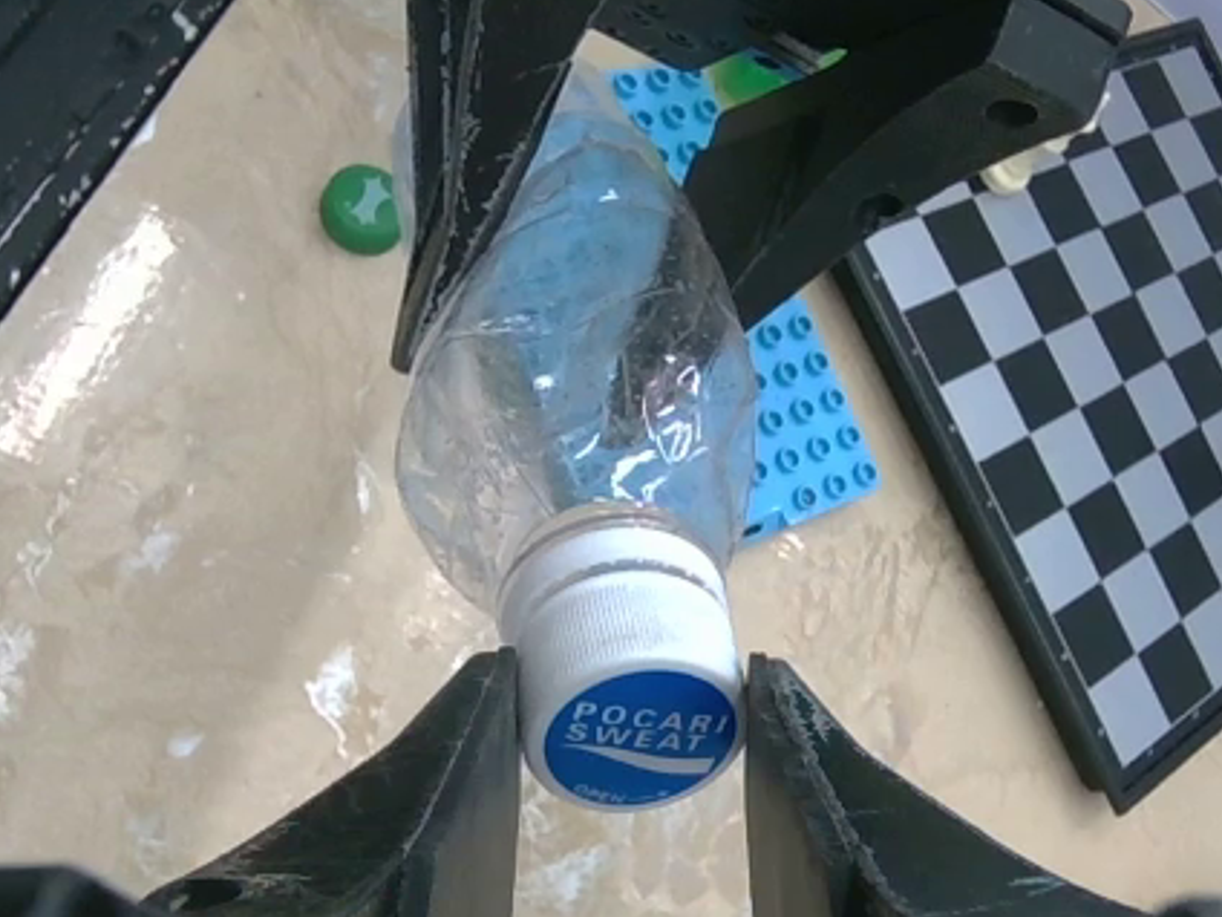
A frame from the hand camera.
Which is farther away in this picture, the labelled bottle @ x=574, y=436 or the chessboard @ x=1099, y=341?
the chessboard
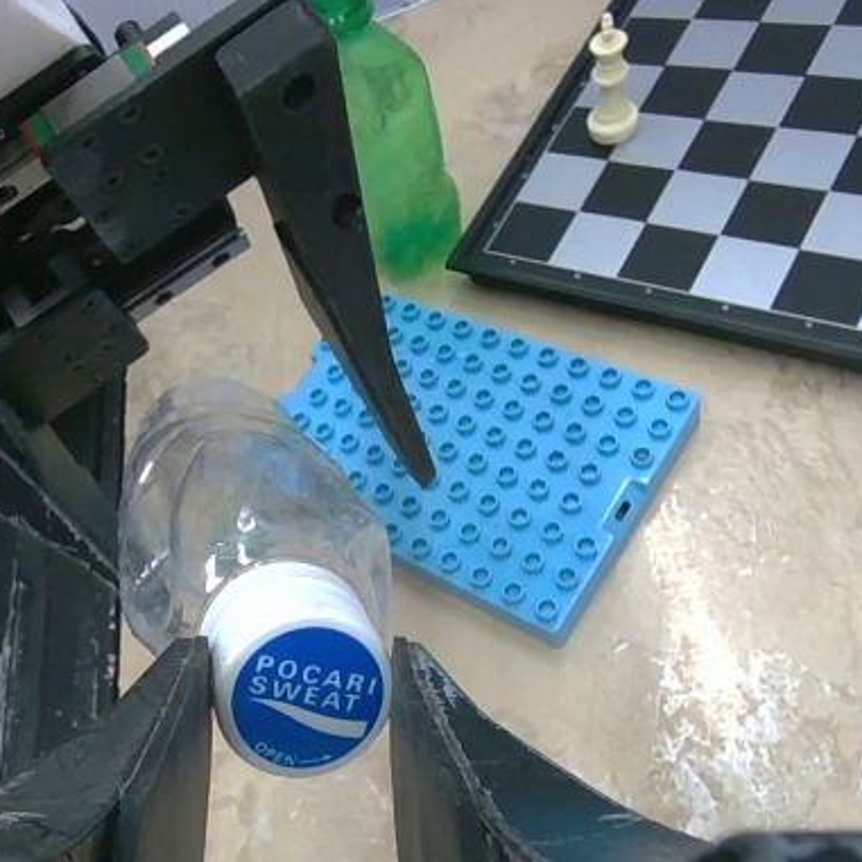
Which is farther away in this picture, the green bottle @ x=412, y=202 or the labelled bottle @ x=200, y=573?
the green bottle
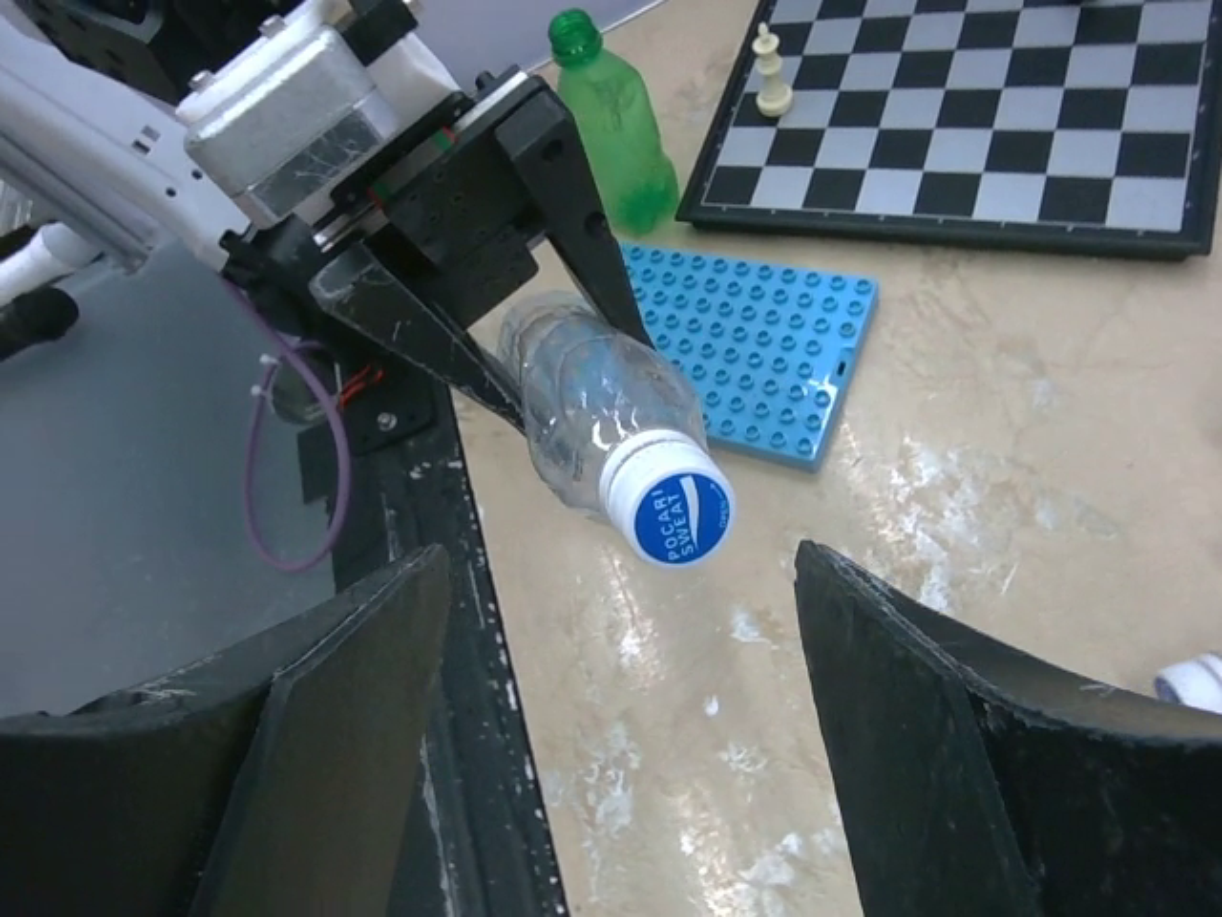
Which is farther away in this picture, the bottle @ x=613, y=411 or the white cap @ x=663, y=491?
the bottle
